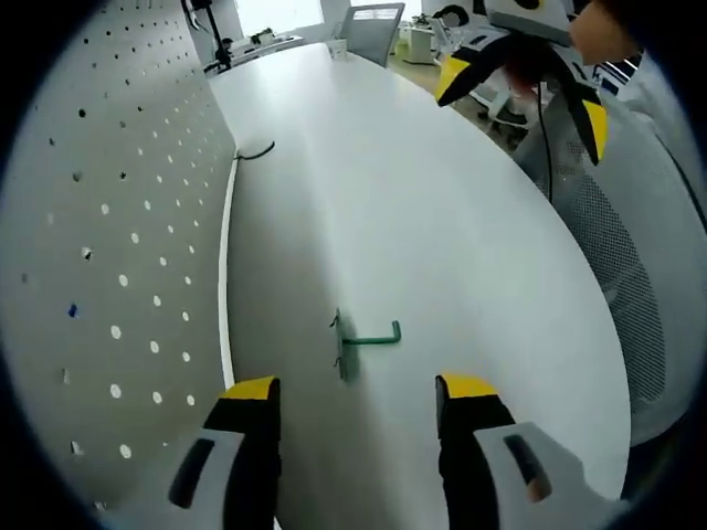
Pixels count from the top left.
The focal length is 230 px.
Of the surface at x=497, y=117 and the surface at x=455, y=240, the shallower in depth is the surface at x=455, y=240.
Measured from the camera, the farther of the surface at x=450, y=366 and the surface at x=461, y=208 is the surface at x=461, y=208.
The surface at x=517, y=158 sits 23.4cm from the camera.
